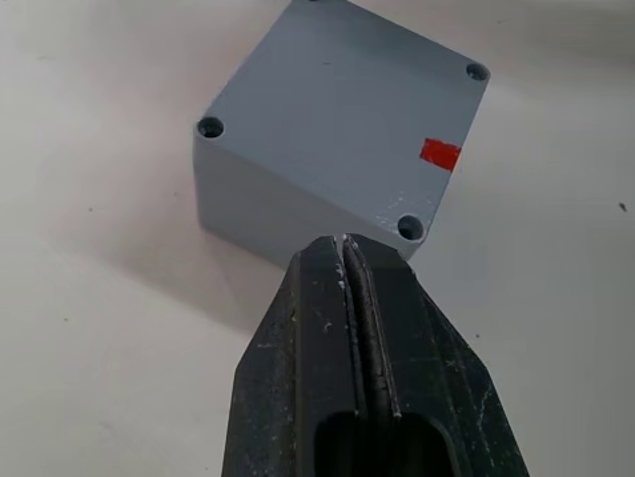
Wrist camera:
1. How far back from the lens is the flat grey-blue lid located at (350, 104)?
15.7 cm
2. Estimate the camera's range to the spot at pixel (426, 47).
17.4 cm
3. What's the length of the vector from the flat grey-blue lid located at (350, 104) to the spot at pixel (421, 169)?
2.9 cm
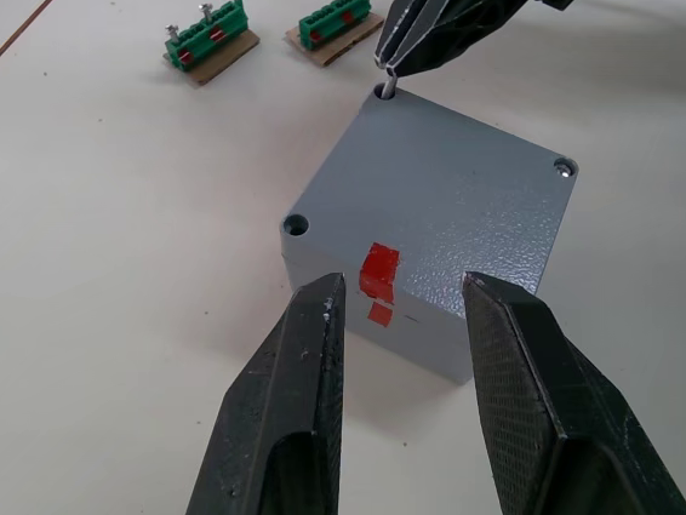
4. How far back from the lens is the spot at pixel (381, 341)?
17.5 cm
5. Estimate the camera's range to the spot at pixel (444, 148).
15.5 cm
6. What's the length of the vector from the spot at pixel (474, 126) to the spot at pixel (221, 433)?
13.1 cm
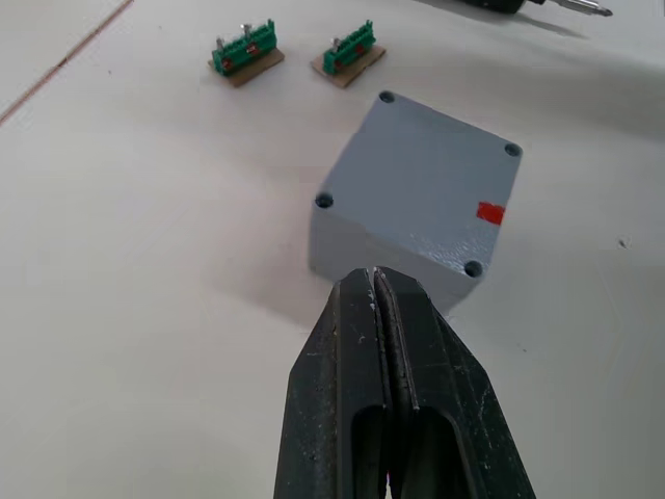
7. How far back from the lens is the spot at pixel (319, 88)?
27.3 cm
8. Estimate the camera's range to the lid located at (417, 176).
16.9 cm
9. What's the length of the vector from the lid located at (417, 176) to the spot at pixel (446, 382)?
12.1 cm
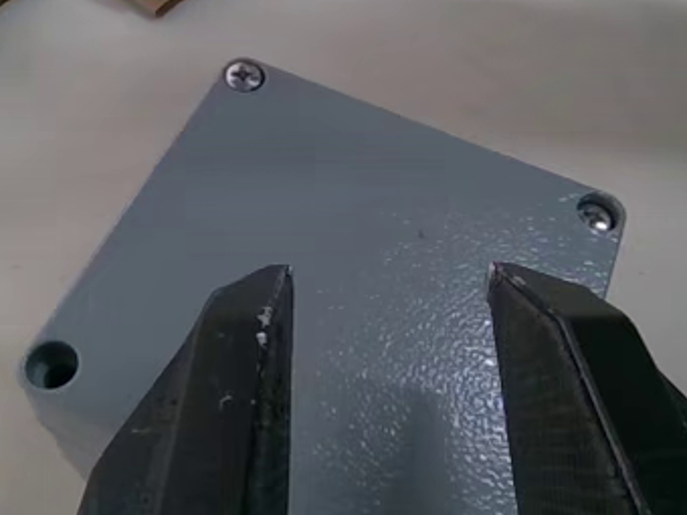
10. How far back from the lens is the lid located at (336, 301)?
12.1 cm
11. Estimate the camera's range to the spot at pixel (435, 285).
12.5 cm
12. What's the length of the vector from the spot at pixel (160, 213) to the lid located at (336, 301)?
3.2 cm
